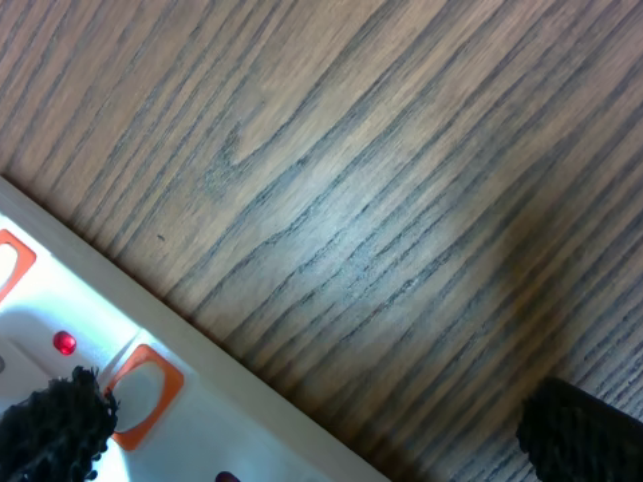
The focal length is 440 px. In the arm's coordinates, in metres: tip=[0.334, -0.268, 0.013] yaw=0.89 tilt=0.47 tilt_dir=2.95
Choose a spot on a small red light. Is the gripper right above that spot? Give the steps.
Small red light: pixel (64, 340)
Where the gripper would land: (343, 367)
Gap right in the image ≈ -0.067 m
Gap up in the image ≈ 0.008 m
Image right, in the arm's axes = (cos(yaw), sin(yaw)) = (cos(0.89), sin(0.89)) = (0.629, 0.777)
Image up, in the arm's axes = (-sin(yaw), cos(yaw)) = (-0.777, 0.629)
Move = gap right × image right + gap up × image up = -0.067 × (0.629, 0.777) + 0.008 × (-0.777, 0.629) = (-0.048, -0.047) m
Goal = tip + move = (0.334, -0.268) + (-0.048, -0.047) = (0.286, -0.315) m
Distance to move = √((-0.048)² + (-0.047)²) = 0.067 m
Lined up (within 0.02 m)? 0.067 ≥ 0.02, so no
